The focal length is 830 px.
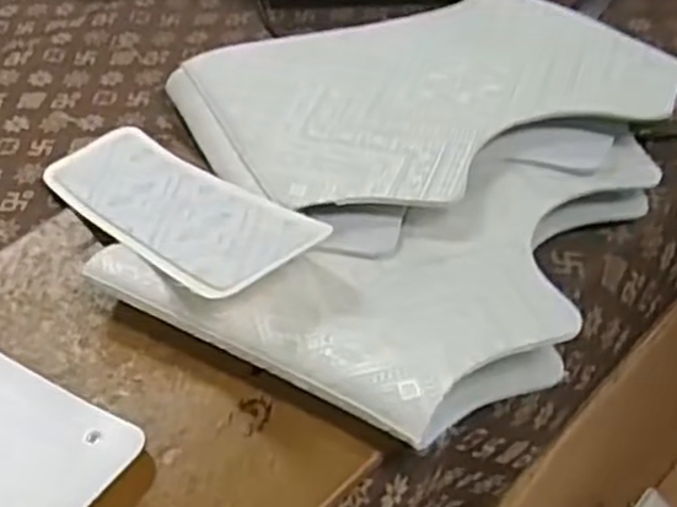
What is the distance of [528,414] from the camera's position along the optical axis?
0.525m

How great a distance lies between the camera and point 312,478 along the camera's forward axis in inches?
16.87

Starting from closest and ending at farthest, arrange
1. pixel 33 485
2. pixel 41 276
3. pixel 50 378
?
pixel 33 485, pixel 50 378, pixel 41 276

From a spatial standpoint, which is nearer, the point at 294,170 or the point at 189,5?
the point at 294,170

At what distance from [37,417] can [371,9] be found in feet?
1.642

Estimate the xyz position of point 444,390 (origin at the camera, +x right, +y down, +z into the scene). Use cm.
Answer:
(5.3, 6.9, 42.2)

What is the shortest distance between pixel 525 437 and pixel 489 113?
218 mm

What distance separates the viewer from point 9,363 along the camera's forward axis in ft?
1.623

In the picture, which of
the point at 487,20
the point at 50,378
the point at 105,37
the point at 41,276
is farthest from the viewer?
the point at 105,37

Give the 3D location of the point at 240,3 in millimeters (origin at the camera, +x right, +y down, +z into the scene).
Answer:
(-96, -245, 809)

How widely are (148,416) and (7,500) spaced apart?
0.274 ft

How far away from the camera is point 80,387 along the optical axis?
0.477 metres

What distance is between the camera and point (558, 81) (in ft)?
1.955

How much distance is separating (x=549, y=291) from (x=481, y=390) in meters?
0.072

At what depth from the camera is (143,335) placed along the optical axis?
50.3 cm

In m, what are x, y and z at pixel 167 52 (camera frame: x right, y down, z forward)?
(-0.157, -0.185, 0.758)

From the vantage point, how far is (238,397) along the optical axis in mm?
467

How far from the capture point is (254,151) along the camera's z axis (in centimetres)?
57.1

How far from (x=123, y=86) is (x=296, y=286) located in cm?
33.5

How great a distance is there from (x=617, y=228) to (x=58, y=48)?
0.527m

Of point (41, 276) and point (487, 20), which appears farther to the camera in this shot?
point (487, 20)

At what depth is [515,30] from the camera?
681 millimetres

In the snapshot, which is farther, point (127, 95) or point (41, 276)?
point (127, 95)
